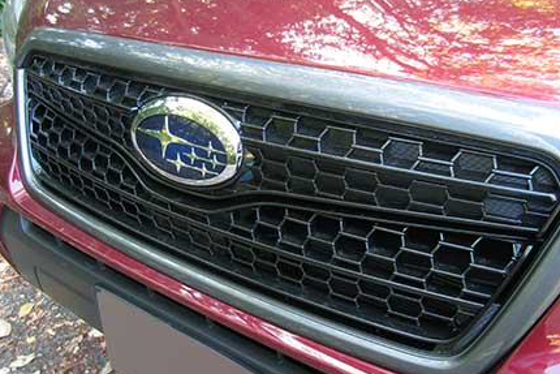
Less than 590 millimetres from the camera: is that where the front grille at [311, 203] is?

No.

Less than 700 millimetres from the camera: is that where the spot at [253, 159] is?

No.

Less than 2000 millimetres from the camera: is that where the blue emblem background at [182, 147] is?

Yes.

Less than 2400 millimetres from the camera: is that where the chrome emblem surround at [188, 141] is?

Yes.

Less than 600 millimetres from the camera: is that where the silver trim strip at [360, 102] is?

No.

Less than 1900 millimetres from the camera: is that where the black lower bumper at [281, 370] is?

Yes.

